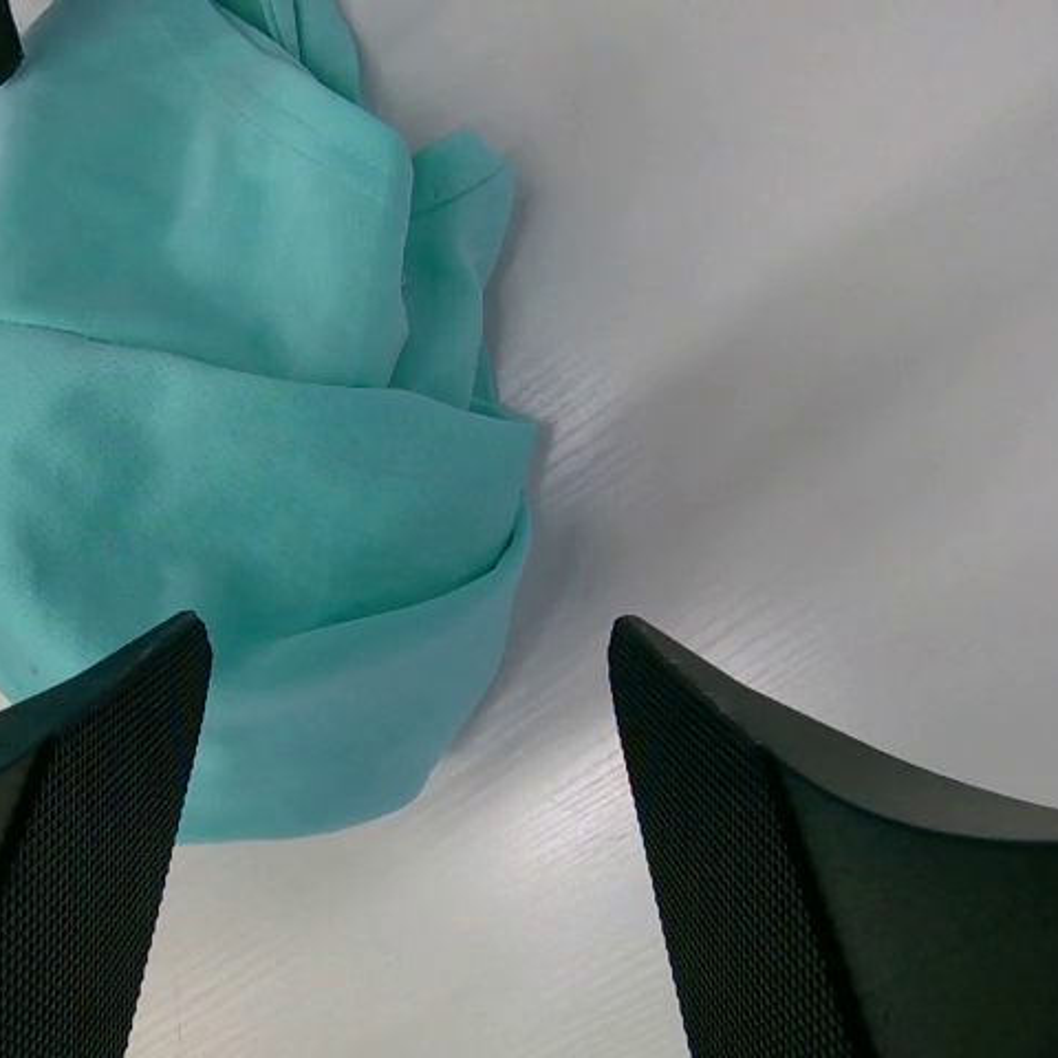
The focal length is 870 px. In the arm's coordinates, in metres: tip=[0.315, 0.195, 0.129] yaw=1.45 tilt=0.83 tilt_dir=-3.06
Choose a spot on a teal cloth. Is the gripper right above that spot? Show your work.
Teal cloth: at (159, 369)
Spot straight below the gripper: (466, 585)
Gap right in the picture ≈ -0.059 m
Gap up in the picture ≈ 0.048 m
Picture right, in the arm's axes = (cos(yaw), sin(yaw)) = (cos(1.45), sin(1.45)) = (0.121, 0.993)
Picture up, in the arm's axes = (-sin(yaw), cos(yaw)) = (-0.993, 0.121)
Move = gap right × picture right + gap up × picture up = -0.059 × (0.121, 0.993) + 0.048 × (-0.993, 0.121) = (-0.055, -0.053) m
Goal = tip + move = (0.315, 0.195) + (-0.055, -0.053) = (0.260, 0.142) m
Distance to move = √((-0.055)² + (-0.053)²) = 0.076 m
Lined up (within 0.02 m)? 0.076 ≥ 0.02, so no
